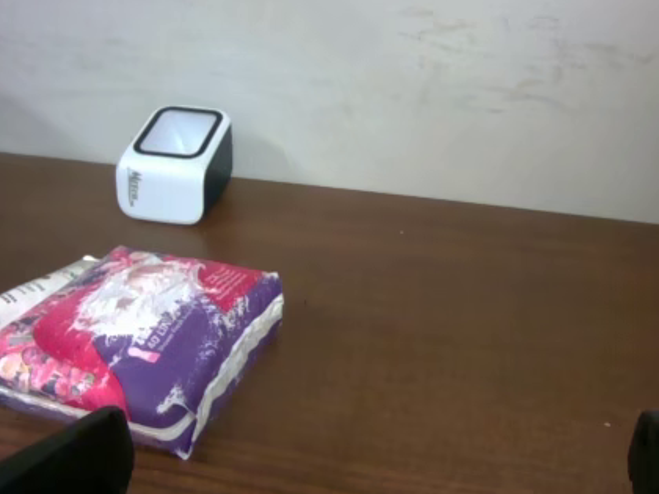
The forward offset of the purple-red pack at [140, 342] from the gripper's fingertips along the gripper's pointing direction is 155 millimetres.
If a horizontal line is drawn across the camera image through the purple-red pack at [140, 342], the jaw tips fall below it.
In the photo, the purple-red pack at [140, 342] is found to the left of the gripper.
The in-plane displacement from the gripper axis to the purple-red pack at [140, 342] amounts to 129 millimetres to the left and 88 millimetres down.
